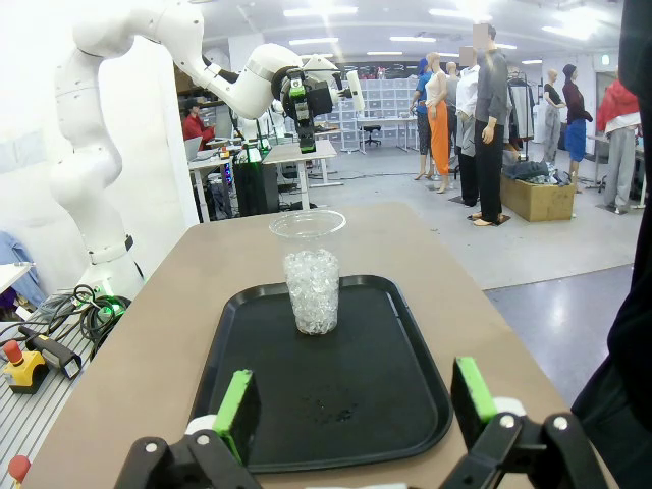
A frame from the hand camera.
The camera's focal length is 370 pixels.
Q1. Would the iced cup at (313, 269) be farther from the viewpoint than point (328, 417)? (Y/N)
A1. Y.

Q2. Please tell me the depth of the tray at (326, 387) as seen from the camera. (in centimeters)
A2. 37.5 cm.

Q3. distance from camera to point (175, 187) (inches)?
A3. Somewhere near 71.9 in.

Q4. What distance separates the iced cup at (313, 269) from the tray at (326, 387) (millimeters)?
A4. Estimated: 135 mm.

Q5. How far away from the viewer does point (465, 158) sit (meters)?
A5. Around 3.394 m.

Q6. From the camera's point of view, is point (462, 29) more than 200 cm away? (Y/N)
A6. Y.

